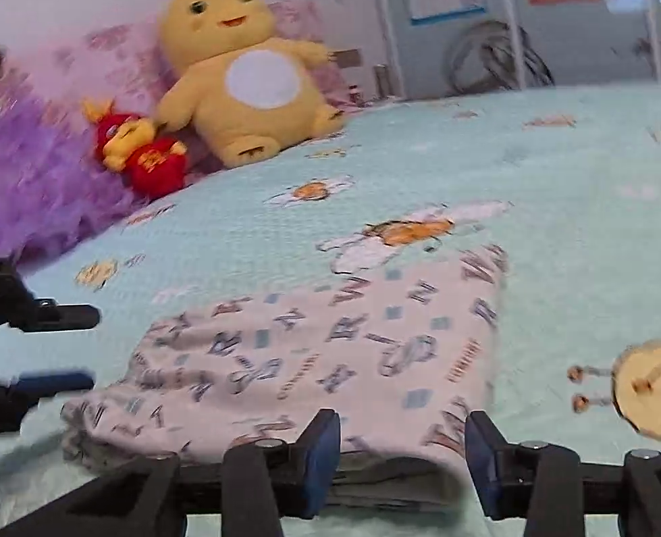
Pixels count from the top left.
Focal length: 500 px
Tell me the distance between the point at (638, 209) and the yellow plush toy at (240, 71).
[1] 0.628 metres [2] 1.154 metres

2

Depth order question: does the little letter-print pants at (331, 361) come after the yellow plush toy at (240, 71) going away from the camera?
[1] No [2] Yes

1

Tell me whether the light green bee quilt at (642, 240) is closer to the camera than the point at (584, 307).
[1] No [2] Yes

1

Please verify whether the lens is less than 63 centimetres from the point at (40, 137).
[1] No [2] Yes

1

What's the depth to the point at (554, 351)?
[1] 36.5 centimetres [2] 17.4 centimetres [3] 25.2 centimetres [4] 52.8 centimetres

3

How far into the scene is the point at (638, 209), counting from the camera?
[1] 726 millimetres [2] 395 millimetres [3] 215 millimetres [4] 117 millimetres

2

